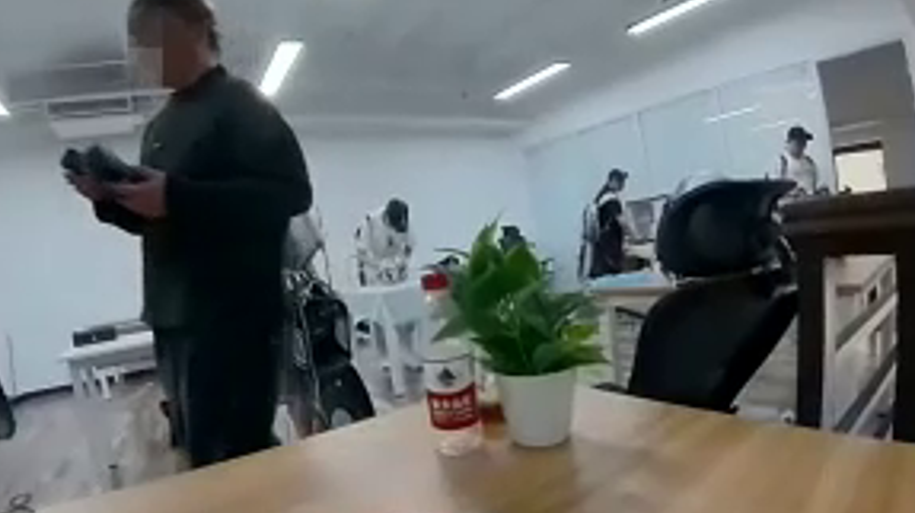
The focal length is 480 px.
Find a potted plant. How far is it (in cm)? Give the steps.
Location: (530, 336)
Opposite edges: (472, 251), (573, 405)
Size in pixels = √((573 − 472)² + (405 − 251)²) = 184 px
True size ≈ 21.8 cm
Depth = focal length × true size ÷ size in pixels = 480 × 21.8 ÷ 184 = 56.9 cm
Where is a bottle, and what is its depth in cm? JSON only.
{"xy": [447, 358], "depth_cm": 55.1}
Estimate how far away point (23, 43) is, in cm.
334.0
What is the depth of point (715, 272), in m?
0.760
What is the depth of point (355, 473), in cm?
56.1
